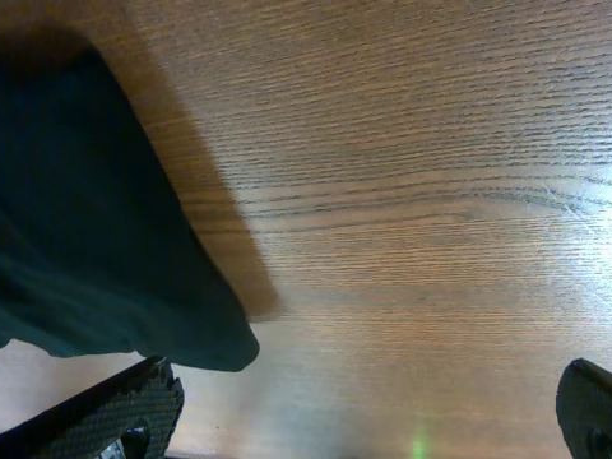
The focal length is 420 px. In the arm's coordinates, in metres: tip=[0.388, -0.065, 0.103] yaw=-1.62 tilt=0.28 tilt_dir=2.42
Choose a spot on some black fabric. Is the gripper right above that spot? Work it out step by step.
Black fabric: pixel (93, 278)
Where the gripper would land: (414, 157)
Gap right in the image ≈ -0.167 m
Gap up in the image ≈ -0.072 m
Image right, in the arm's axes = (cos(yaw), sin(yaw)) = (cos(-1.62), sin(-1.62)) = (-0.049, -0.999)
Image up, in the arm's axes = (-sin(yaw), cos(yaw)) = (0.999, -0.049)
Move = gap right × image right + gap up × image up = -0.167 × (-0.049, -0.999) + (-0.072) × (0.999, -0.049) = (-0.064, 0.170) m
Goal = tip + move = (0.388, -0.065) + (-0.064, 0.170) = (0.324, 0.105) m
Distance to move = √((-0.064)² + 0.170²) = 0.182 m
Lined up (within 0.02 m)? 0.182 ≥ 0.02, so no
